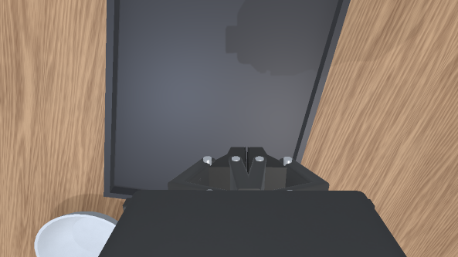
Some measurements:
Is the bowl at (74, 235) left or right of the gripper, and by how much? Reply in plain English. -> That's 7.9in left.
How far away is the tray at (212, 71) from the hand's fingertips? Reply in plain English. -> About 4.9in from the tray.
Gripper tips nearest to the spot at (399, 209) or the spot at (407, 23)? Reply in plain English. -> The spot at (407, 23) is closer.
